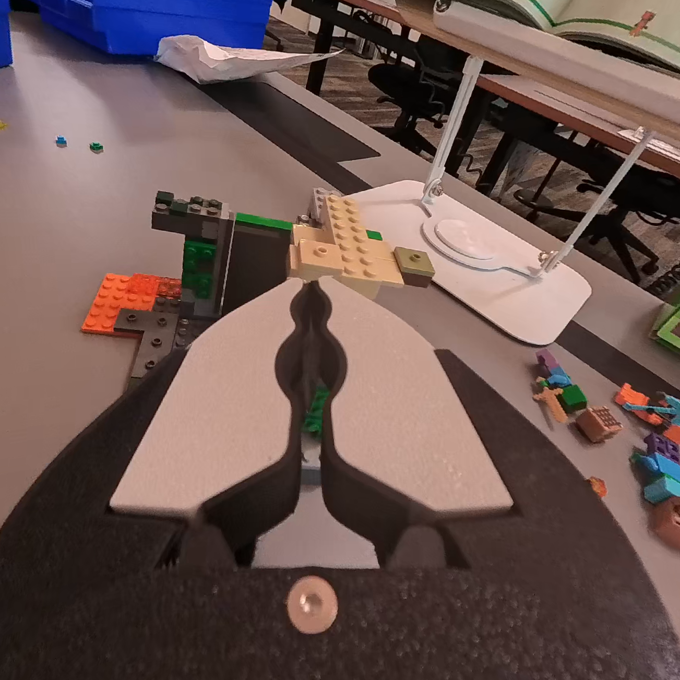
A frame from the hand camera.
Input: Compute the depth of point column 640, row 304 in camera coordinates. No need to be exact.
Output: 43 centimeters.
Input: Depth estimate for point column 640, row 420, please. No need to be exact.
Output: 30 centimeters.
Input: What depth would a depth sensor at the camera report for point column 536, row 358? No need to be exact.
Output: 32 centimeters.
Input: depth from camera for the partly built lego model located at column 245, row 258
No need to be exact.
Output: 22 centimeters.
Input: Straight-line distance, point column 369, row 332 to the partly built lego model located at column 245, row 258? No need to be exact.
Output: 14 centimeters.
